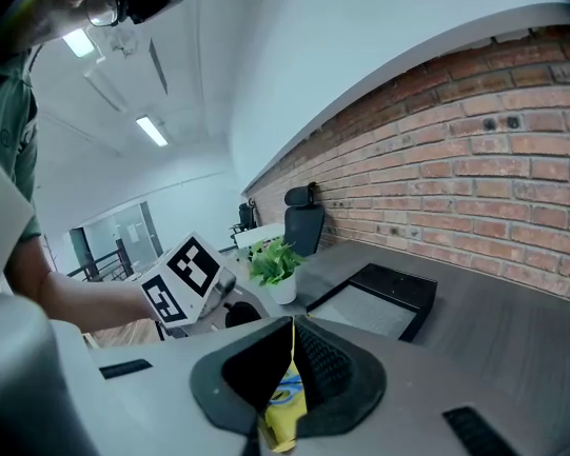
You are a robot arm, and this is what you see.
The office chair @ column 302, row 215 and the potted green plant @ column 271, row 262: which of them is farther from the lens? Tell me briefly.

Looks like the office chair.

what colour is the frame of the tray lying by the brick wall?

the frame is black.

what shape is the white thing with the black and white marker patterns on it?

it's shaped like a cube.

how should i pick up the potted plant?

grip the pot, not the leaves

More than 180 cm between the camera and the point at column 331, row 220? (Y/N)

N.

